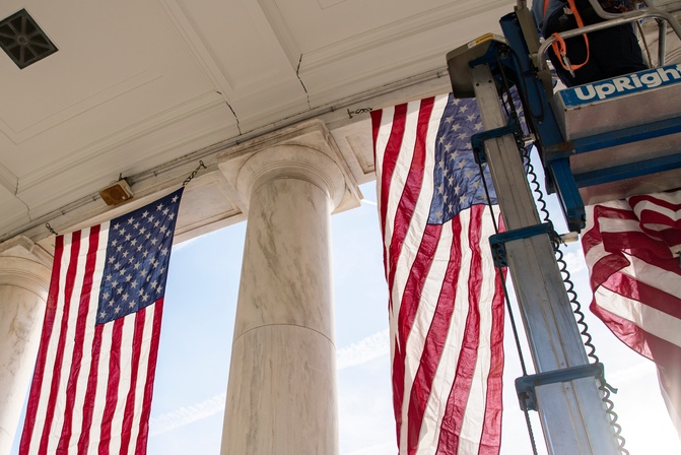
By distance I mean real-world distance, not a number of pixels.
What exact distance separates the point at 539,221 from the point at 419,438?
164 inches

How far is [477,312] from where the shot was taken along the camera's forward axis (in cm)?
770

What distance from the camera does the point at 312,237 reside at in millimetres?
9601

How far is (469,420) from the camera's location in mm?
6980

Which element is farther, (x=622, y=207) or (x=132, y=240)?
(x=132, y=240)

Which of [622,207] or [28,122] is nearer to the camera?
[622,207]

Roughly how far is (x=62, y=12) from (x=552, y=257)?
35.1ft

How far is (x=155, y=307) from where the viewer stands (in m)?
9.50

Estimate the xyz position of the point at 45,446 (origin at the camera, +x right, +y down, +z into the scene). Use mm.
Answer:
(-4121, 3052, 8907)

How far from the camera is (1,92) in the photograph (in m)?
12.1

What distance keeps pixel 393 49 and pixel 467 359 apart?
254 inches

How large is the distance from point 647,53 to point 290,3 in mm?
8045

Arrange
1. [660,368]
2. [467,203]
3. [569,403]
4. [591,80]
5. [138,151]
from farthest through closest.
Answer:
[138,151] > [467,203] > [660,368] > [591,80] > [569,403]

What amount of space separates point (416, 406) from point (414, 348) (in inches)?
28.4

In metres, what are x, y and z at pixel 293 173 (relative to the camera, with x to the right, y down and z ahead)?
(-0.76, -0.86, 10.71)

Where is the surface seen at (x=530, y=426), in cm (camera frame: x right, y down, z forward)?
(84, 88, 300)

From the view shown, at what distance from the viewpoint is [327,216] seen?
10.5 meters

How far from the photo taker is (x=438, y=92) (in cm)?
1180

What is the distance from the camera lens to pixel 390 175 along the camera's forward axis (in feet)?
30.7

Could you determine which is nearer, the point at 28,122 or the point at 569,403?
the point at 569,403

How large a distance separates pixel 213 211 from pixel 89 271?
3293 millimetres

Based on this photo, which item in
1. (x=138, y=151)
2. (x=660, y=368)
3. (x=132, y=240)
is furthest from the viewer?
(x=138, y=151)

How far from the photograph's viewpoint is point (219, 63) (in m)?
12.0
